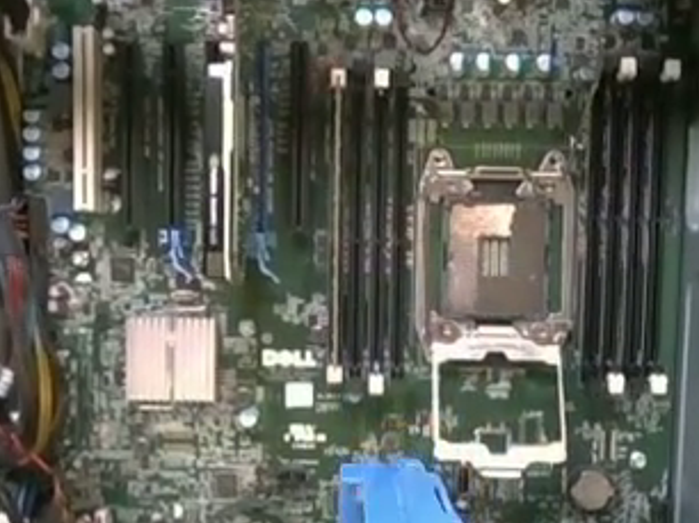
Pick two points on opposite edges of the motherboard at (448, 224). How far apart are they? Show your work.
Physical span ≈ 31.0 cm
Edges: (46, 216), (676, 229)
Span in pixels = √((676 − 46)² + (229 − 216)²) = 630 px
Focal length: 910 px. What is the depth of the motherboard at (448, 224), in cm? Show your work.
Distance = focal length × physical span ÷ span in pixels = 910 × 31.0 ÷ 630 = 44.8 cm
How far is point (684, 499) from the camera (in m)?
0.451
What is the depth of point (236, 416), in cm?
45.7
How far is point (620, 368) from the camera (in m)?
0.448
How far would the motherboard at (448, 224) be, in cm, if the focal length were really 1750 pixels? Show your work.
Distance = focal length × physical span ÷ span in pixels = 1750 × 31.0 ÷ 630 = 86.1 cm
